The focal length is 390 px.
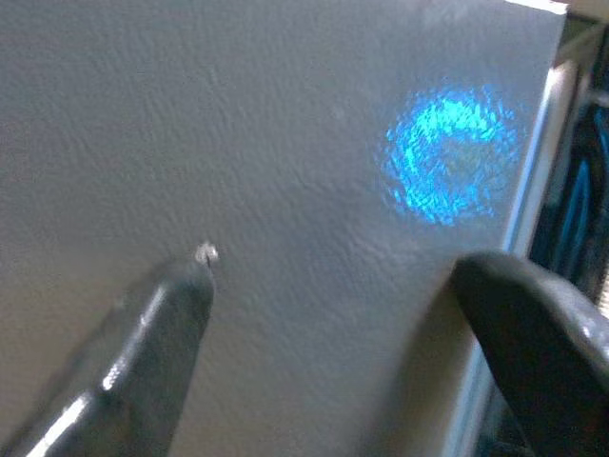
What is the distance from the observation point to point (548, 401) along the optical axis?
0.217 feet

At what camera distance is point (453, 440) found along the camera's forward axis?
0.101 metres

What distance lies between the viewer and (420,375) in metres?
0.100

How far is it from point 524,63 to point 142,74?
0.317ft

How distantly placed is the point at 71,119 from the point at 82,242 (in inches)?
1.22

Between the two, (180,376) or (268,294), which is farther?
(268,294)

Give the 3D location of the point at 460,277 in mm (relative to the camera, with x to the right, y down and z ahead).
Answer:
(37, 12, 94)

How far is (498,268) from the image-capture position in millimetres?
83

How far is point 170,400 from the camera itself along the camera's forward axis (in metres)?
0.073

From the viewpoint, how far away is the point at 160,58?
96 mm

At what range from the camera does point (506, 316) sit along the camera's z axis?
7.8 cm

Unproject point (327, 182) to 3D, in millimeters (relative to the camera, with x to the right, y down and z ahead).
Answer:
(5, -12, 99)

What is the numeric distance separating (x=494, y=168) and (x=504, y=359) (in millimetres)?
48

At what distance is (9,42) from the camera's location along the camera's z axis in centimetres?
9.5

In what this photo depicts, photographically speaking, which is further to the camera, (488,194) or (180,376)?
(488,194)

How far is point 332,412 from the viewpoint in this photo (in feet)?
0.329

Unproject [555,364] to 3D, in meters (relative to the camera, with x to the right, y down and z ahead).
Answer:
(0.041, 0.023, 0.064)

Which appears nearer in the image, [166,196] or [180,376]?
[180,376]

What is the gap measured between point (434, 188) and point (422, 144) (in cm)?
1.2
